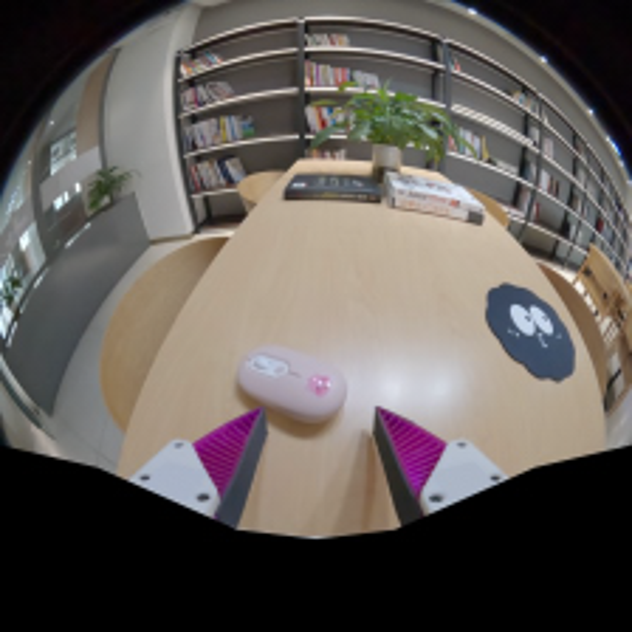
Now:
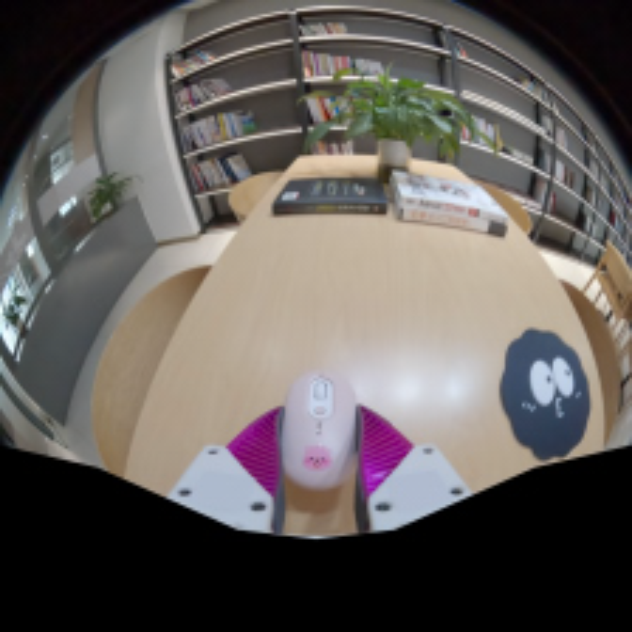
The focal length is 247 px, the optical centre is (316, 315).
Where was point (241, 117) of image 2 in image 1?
[241, 121]
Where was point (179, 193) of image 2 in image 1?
[176, 191]
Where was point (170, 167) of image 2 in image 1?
[170, 166]
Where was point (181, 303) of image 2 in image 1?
[198, 269]
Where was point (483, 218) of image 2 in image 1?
[464, 209]
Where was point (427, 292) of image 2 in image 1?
[417, 253]
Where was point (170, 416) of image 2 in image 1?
[201, 338]
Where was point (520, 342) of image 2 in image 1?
[498, 290]
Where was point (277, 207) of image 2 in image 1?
[288, 193]
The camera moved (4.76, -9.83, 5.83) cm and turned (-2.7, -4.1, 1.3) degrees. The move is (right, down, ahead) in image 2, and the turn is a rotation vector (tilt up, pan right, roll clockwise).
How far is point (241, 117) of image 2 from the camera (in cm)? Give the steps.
In image 1: (241, 121)
Lens distortion: too large to triangulate
Depth ≈ 143.4 cm
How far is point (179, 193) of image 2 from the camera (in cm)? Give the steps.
In image 1: (176, 191)
Lens distortion: too large to triangulate
Depth ≈ 175.3 cm
